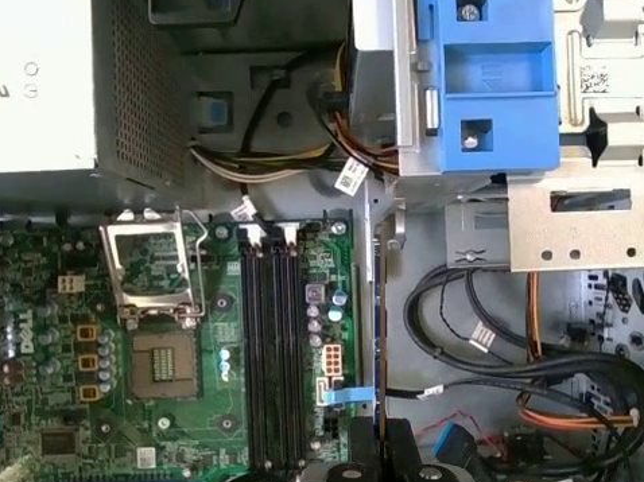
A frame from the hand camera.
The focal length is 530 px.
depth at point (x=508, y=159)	17 cm
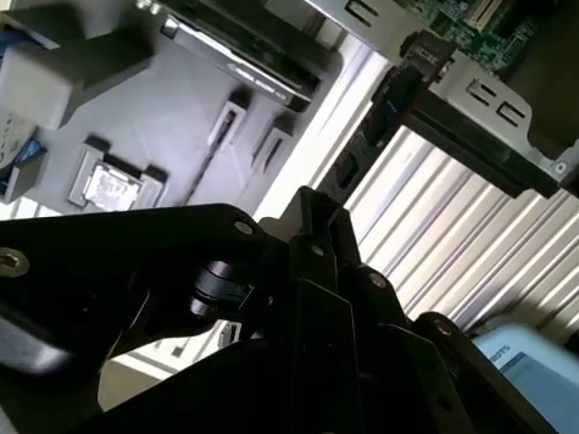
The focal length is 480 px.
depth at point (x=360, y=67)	34 cm
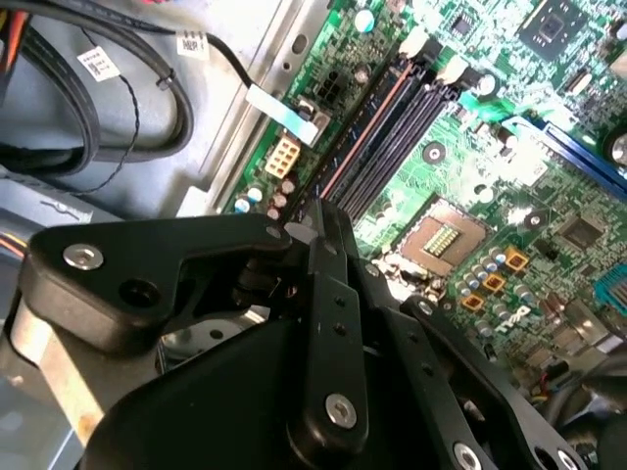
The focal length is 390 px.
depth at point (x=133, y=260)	7 cm
